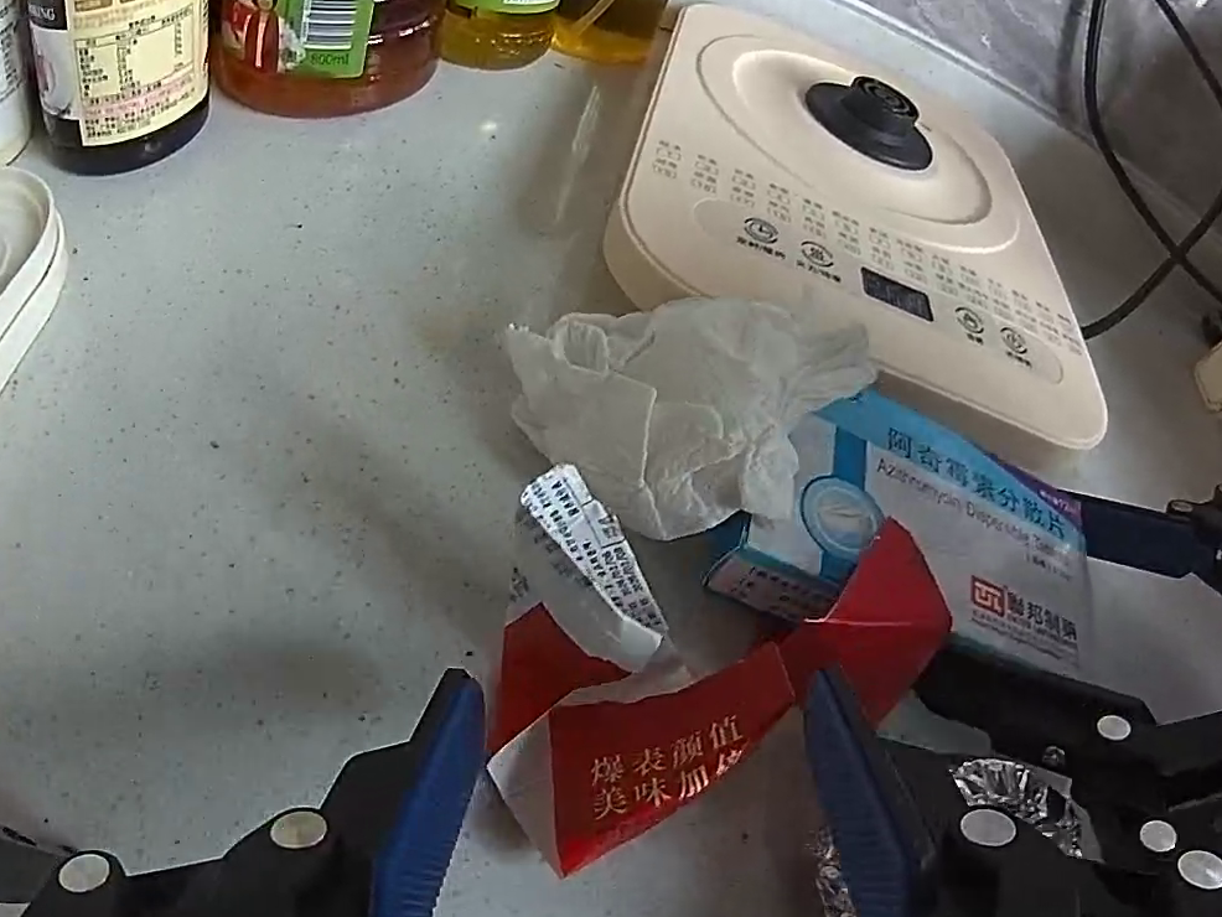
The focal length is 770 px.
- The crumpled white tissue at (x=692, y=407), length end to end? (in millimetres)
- Best guess, 69 mm.
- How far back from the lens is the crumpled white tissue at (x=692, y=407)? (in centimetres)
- 15.2 cm, roughly.
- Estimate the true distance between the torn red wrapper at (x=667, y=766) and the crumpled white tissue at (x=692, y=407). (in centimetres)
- About 7.0 cm, straight-line.
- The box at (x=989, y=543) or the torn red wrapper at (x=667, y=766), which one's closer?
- The torn red wrapper is nearer.
